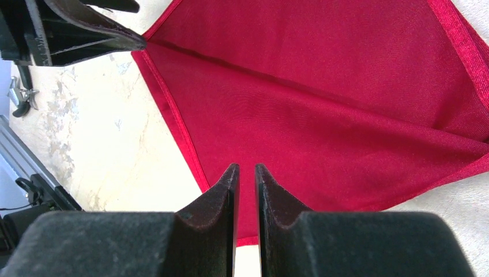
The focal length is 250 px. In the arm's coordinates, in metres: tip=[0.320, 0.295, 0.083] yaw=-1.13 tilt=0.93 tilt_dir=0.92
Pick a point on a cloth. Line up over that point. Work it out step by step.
Cloth: at (331, 89)
Spot straight below the gripper: (290, 154)
Offset right in the picture ≈ 0.032 m
Offset up in the picture ≈ 0.050 m
Picture right, in the arm's axes = (cos(yaw), sin(yaw)) = (cos(-1.13), sin(-1.13)) = (0.427, -0.904)
Picture up, in the arm's axes = (-sin(yaw), cos(yaw)) = (0.904, 0.427)
Move = offset right × picture right + offset up × picture up = 0.032 × (0.427, -0.904) + 0.050 × (0.904, 0.427) = (0.059, -0.008) m
Goal = tip + move = (0.320, 0.295) + (0.059, -0.008) = (0.379, 0.287) m
Distance to move = √(0.059² + (-0.008)²) = 0.060 m
Lined up before moving (within 0.02 m)? 0.060 ≥ 0.02, so no
